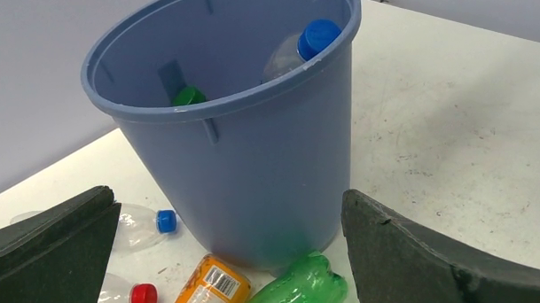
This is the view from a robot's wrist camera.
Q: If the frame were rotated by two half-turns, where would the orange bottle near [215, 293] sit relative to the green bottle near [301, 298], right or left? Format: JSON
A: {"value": "left"}
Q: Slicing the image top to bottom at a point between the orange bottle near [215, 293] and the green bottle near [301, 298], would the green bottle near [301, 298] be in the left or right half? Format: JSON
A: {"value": "right"}
